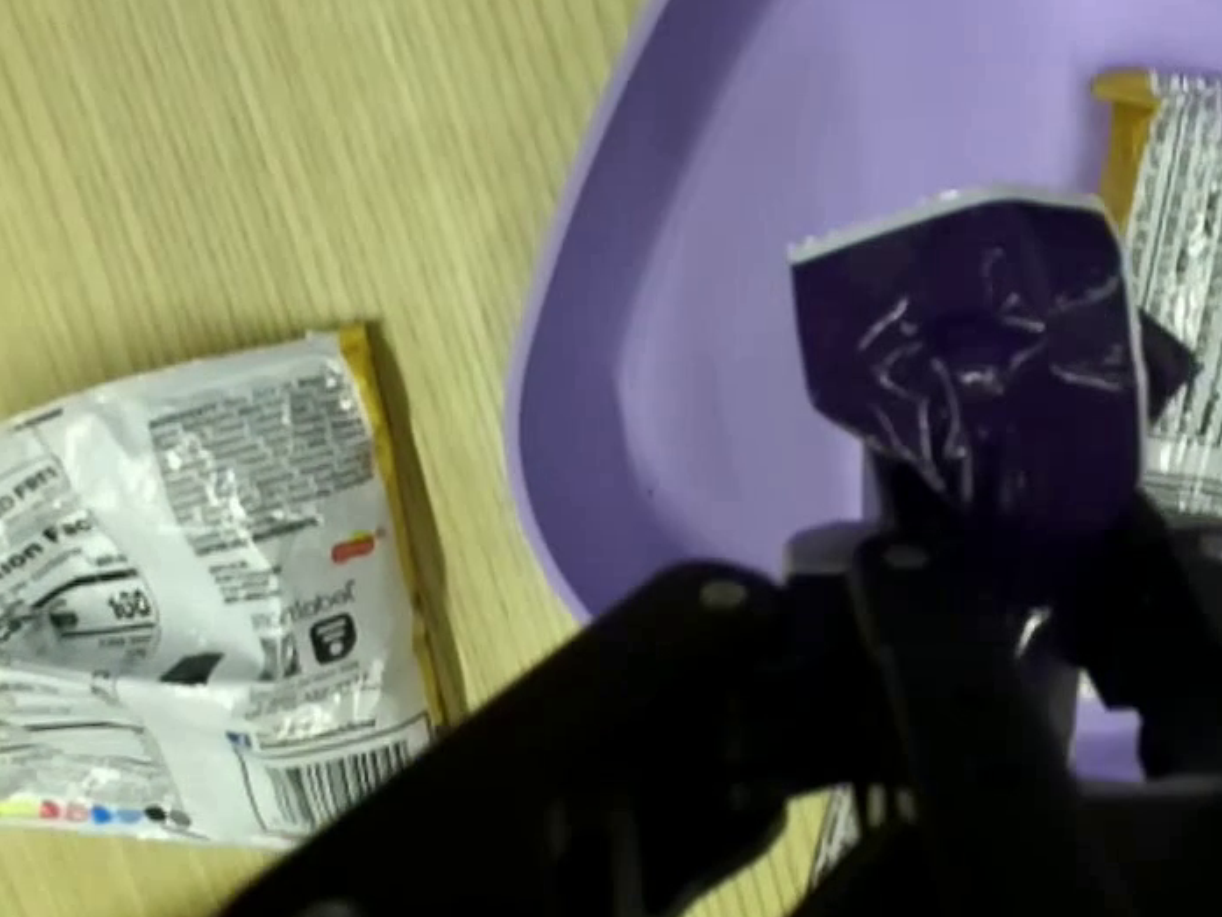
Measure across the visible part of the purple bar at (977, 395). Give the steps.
Real size ≈ 3.5 cm
Opposite edges: (952, 206), (996, 527)
Size in the image = sqrt((996 - 952)^2 + (527 - 206)^2) = 324 px
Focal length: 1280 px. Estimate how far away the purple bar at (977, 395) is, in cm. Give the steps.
Depth = focal length * real size / size in the image = 1280 * 3.5 / 324 = 13.8 cm
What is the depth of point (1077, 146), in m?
0.25
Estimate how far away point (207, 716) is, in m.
0.28
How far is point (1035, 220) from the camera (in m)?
0.14
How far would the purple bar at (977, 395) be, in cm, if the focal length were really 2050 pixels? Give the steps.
Depth = focal length * real size / size in the image = 2050 * 3.5 / 324 = 22.1 cm
